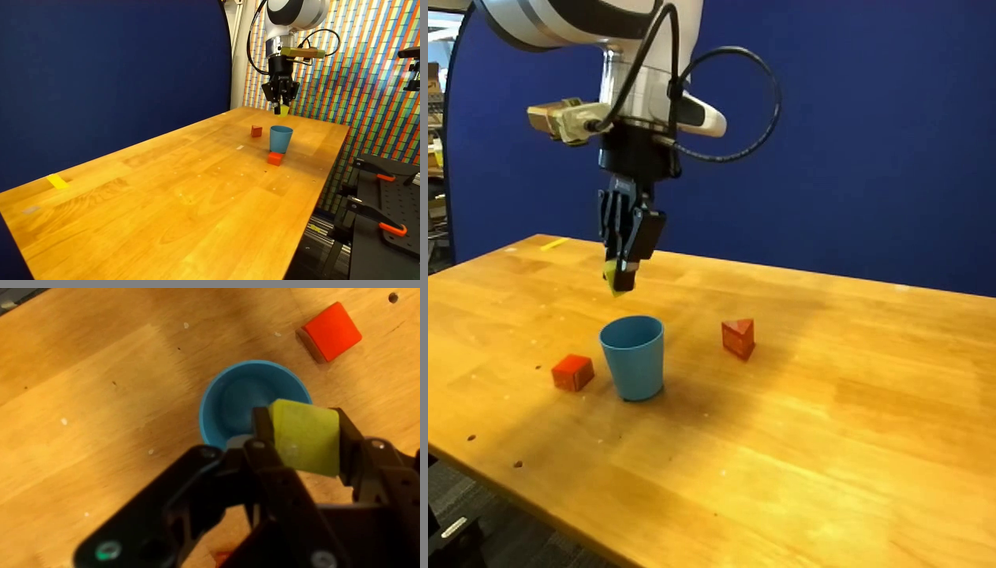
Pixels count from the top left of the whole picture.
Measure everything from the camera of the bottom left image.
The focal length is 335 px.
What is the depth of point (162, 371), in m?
0.33
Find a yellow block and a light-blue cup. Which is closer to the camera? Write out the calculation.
Yellow block: at (309, 446), depth ~ 14.8 cm
Light-blue cup: at (229, 406), depth ~ 30.9 cm
Compare the depths: 14.8 < 30.9
Closer to the camera: yellow block
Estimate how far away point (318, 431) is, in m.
0.15
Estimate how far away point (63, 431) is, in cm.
32.7
